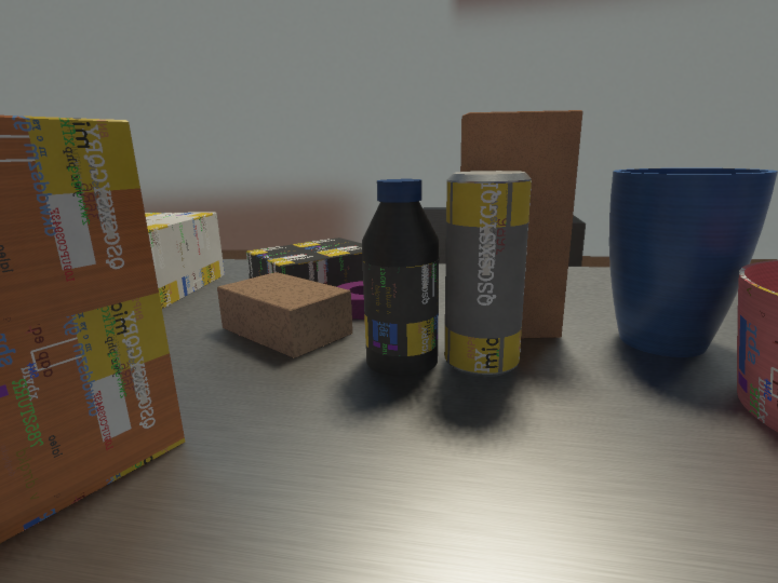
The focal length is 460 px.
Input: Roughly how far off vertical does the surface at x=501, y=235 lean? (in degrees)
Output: 0
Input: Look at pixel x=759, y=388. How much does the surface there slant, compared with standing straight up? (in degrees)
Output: 9
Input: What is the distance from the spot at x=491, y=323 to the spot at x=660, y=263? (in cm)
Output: 12.5
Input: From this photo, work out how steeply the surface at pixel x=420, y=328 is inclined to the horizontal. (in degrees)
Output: 90
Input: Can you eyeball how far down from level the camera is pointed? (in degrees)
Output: 17
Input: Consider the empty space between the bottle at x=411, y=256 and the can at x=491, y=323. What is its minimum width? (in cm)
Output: 0.5
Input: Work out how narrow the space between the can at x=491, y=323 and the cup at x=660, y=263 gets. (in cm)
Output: 7.7
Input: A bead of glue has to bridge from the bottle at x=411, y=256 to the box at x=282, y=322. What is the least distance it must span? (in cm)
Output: 3.8
